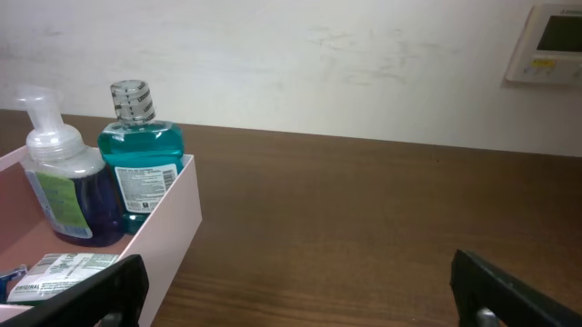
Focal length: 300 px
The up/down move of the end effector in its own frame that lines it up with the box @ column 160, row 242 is 0.099 m down.
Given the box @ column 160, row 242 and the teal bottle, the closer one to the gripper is the box.
